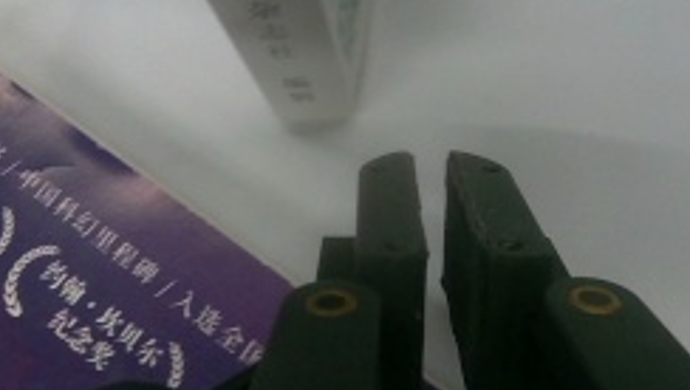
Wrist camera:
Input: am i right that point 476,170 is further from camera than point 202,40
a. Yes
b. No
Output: b. No
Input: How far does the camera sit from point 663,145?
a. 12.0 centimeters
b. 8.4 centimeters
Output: a. 12.0 centimeters
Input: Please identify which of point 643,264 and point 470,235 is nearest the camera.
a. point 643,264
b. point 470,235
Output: b. point 470,235
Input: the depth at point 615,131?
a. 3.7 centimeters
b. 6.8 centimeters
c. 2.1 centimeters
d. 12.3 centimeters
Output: d. 12.3 centimeters
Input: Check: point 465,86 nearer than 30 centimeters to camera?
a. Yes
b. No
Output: a. Yes
